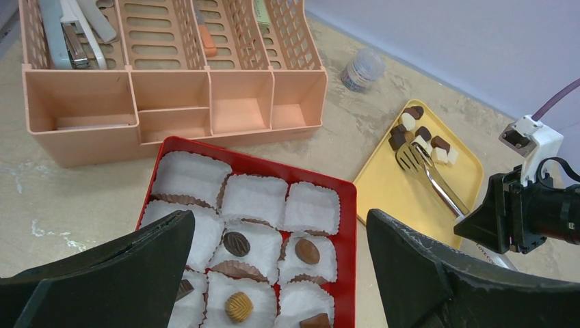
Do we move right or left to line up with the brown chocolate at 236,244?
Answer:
left
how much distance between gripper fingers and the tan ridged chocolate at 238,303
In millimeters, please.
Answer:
226 millimeters
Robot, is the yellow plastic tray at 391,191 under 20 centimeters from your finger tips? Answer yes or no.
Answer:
no
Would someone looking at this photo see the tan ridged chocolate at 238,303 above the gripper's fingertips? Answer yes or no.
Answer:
no
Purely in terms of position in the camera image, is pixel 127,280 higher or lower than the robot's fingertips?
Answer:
lower
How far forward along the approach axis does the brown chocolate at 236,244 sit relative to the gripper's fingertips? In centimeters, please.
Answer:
8.7 centimeters
